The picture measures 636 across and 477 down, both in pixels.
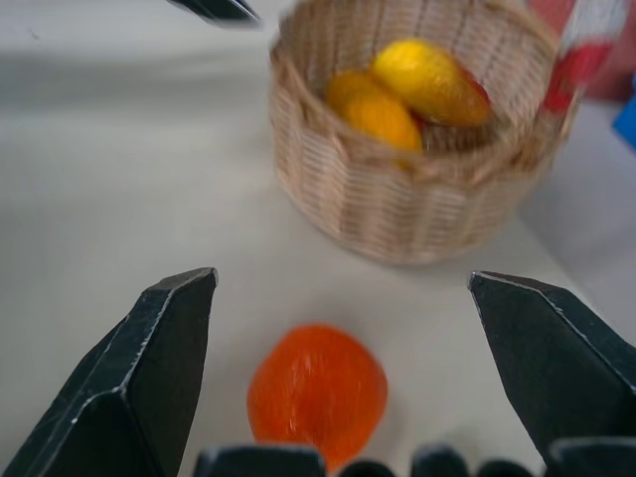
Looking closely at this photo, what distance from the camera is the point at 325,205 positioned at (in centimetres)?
25.2

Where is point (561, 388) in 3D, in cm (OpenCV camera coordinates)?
(4.4, 2.7, 6.9)

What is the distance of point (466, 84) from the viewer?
0.929ft

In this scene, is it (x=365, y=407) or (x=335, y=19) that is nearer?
(x=365, y=407)

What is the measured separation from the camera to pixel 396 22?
0.318 m

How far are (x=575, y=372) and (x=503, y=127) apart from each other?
281mm

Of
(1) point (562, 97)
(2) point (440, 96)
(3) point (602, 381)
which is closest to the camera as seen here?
(3) point (602, 381)

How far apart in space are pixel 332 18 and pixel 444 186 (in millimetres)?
173

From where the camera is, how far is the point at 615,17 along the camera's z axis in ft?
0.493

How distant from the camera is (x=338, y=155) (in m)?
0.210

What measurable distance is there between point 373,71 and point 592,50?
16.1 cm

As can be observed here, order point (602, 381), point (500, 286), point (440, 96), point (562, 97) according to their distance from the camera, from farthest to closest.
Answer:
point (440, 96), point (562, 97), point (500, 286), point (602, 381)

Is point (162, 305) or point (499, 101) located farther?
point (499, 101)

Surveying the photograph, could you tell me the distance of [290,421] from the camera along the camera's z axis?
17.2 centimetres

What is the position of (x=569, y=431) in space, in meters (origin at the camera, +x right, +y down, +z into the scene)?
(0.044, 0.033, 0.067)

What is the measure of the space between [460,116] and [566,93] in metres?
0.124

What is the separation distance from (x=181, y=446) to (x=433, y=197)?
0.170 meters

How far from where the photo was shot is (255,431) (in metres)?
0.180

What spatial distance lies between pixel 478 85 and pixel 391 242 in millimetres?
147

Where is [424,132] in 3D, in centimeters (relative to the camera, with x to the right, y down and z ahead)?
(8.7, -8.2, 30.7)

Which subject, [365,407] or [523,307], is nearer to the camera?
[523,307]

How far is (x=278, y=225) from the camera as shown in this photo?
28.4 cm

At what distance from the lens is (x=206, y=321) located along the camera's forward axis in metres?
0.093
